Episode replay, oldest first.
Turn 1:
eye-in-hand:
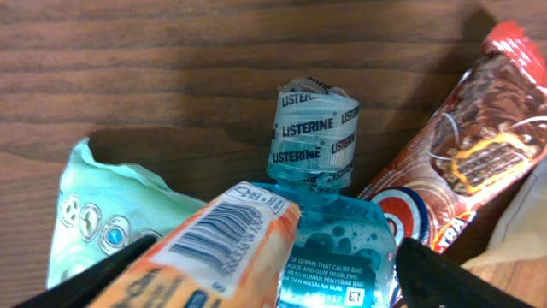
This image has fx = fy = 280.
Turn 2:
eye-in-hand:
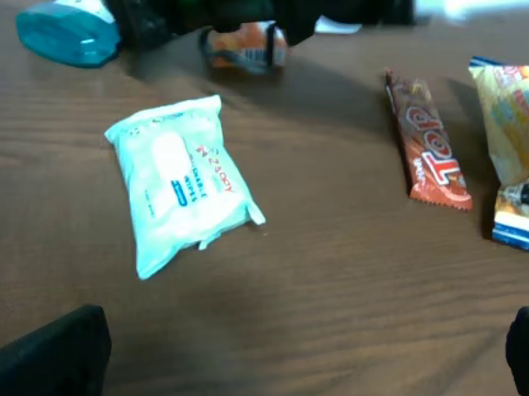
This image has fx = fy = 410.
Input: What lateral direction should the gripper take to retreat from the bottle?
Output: Right.
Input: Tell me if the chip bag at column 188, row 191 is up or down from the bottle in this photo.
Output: Down.
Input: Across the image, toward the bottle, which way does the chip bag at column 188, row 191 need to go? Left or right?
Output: Left.
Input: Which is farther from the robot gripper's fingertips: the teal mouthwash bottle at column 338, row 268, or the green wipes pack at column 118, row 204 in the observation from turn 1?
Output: The green wipes pack.
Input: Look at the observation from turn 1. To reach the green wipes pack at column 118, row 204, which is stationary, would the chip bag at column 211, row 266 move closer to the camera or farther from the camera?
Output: Farther.
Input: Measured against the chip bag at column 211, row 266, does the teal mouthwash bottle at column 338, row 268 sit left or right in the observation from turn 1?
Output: Right.
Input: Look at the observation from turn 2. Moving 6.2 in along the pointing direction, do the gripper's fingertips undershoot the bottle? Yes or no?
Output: Yes.
